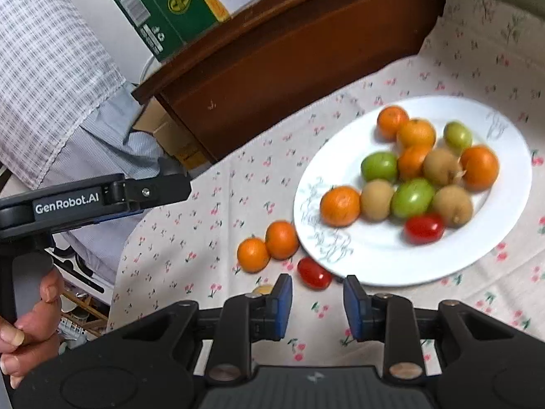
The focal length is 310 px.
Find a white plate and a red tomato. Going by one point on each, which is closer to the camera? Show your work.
White plate: at (509, 217), depth ~ 17.0 cm
Red tomato: at (314, 273), depth ~ 21.9 cm
Depths: 17.0 < 21.9
Closer: white plate
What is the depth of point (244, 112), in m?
0.442
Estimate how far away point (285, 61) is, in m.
0.388
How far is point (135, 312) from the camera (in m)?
0.312
